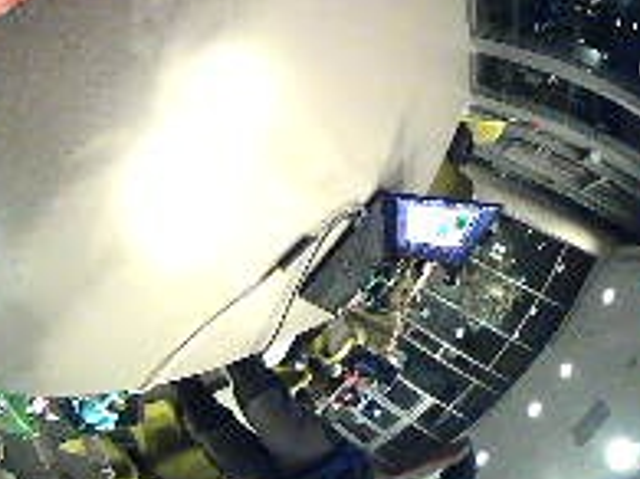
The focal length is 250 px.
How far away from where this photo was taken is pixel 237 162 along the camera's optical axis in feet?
0.649

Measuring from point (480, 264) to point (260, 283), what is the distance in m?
6.014

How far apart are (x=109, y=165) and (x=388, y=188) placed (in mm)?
514

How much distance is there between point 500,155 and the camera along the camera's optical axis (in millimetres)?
3343

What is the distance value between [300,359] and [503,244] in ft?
16.299

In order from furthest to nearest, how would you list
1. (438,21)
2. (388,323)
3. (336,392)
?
(336,392) > (388,323) > (438,21)

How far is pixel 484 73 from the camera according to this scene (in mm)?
2734

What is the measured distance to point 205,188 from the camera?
18.8cm

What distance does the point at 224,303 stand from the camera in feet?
1.002

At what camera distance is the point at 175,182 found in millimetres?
164

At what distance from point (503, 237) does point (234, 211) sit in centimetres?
631.9

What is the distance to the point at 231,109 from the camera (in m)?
0.162

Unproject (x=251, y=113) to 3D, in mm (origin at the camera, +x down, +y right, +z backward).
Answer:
(-100, -56, -178)

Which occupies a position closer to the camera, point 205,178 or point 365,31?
point 205,178

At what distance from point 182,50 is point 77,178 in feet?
0.348

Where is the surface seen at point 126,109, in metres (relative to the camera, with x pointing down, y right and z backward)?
(-0.070, -0.117, -0.107)

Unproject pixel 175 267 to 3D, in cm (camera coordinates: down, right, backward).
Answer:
(3.2, -13.1, -21.2)

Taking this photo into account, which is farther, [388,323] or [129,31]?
[388,323]

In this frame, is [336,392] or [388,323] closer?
[388,323]

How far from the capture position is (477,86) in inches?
99.14

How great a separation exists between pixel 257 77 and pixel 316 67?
7.1cm

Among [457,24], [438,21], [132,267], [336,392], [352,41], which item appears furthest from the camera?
[336,392]

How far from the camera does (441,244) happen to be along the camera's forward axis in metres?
0.606
